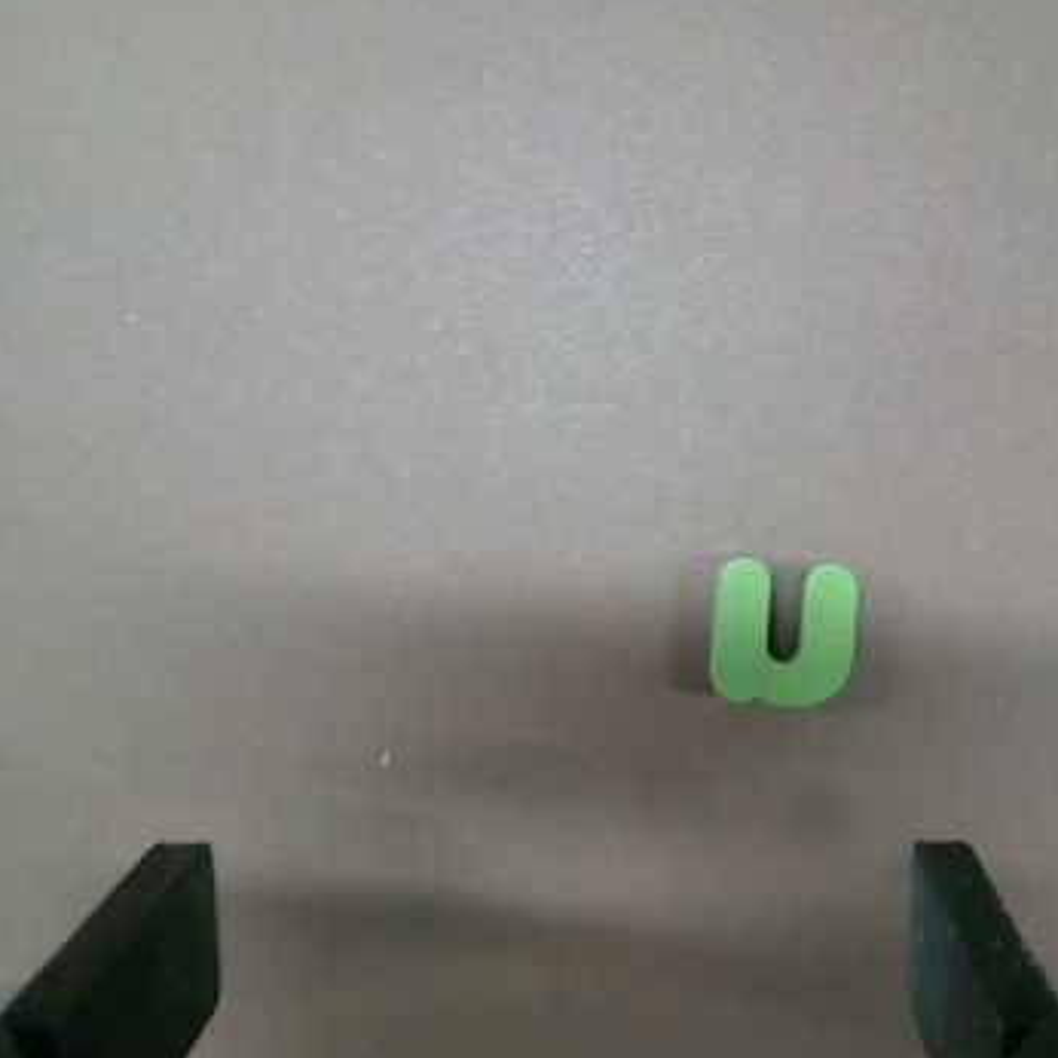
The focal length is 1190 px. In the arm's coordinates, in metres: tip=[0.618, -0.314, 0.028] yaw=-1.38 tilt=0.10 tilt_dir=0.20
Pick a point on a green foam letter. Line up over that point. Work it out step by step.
Green foam letter: at (802, 680)
Going straight down, the gripper lands at: (579, 783)
Gap right in the picture ≈ 0.038 m
Gap up in the picture ≈ 0.018 m
Picture right, in the arm's axes = (cos(yaw), sin(yaw)) = (cos(-1.38), sin(-1.38)) = (0.190, -0.982)
Picture up, in the arm's axes = (-sin(yaw), cos(yaw)) = (0.982, 0.190)
Move = gap right × picture right + gap up × picture up = 0.038 × (0.190, -0.982) + 0.018 × (0.982, 0.190) = (0.025, -0.034) m
Target = tip + move = (0.618, -0.314) + (0.025, -0.034) = (0.643, -0.348) m
Length of the move = √(0.025² + (-0.034)²) = 0.042 m
Lined up already (within 0.02 m)? 0.042 ≥ 0.02, so no
